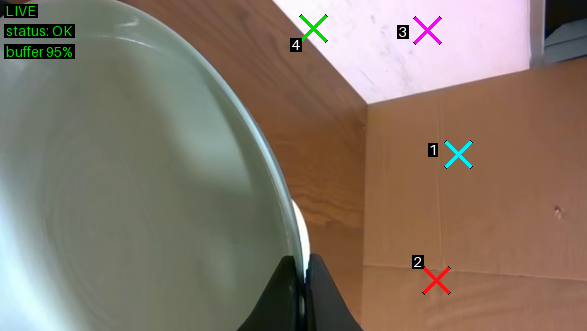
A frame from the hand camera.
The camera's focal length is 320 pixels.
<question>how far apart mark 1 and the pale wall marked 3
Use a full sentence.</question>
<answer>A string stretched from mark 1 to the pale wall marked 3 would measure 10.0 inches.</answer>
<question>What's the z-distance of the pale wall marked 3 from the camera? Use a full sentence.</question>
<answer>The pale wall marked 3 lies at roughly 23.0 inches from the camera.</answer>
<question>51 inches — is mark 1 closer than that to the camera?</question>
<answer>Yes</answer>
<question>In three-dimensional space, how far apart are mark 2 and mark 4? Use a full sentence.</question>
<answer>A straight line from mark 2 to mark 4 would be 21.6 inches long.</answer>
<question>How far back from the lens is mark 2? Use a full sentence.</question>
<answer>From where the picture was taken, mark 2 is about 24.0 inches away.</answer>
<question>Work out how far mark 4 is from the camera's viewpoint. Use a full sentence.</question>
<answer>In this image, the depth of mark 4 is roughly 24.4 inches.</answer>
